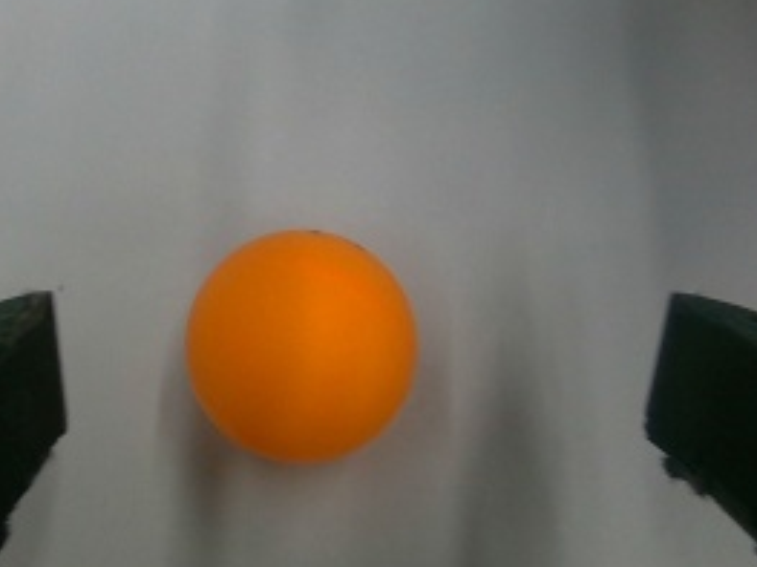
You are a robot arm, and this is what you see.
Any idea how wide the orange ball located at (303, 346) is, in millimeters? about 39 millimeters
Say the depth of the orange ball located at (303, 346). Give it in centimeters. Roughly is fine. about 10 centimeters
